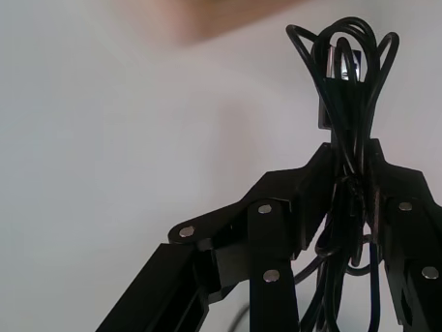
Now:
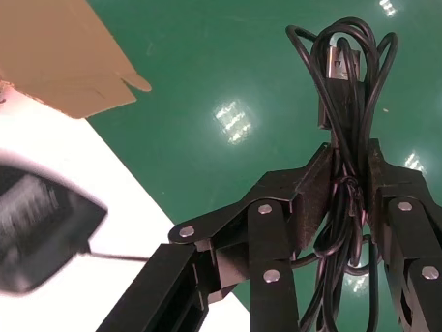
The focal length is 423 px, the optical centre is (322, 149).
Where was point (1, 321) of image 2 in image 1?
hidden
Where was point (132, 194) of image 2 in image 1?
out of view
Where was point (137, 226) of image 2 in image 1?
out of view
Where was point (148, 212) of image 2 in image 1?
out of view
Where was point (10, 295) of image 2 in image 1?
hidden
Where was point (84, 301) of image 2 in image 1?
out of view
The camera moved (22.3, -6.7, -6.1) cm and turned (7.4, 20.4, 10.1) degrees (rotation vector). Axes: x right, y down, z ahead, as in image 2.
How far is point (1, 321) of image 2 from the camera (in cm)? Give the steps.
Match in image 1: hidden, so can't triangulate
Estimated depth ~ 34.0 cm
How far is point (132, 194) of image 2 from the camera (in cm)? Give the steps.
Match in image 1: out of view, so can't triangulate
Estimated depth ~ 45.3 cm
